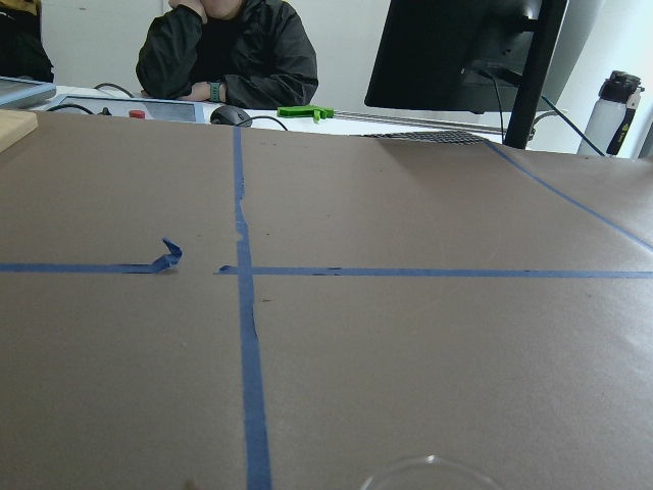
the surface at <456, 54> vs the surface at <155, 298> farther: the surface at <456, 54>
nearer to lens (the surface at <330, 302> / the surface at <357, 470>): the surface at <357, 470>
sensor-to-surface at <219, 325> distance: 11 in
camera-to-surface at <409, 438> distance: 9 in
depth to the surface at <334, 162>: 23 in
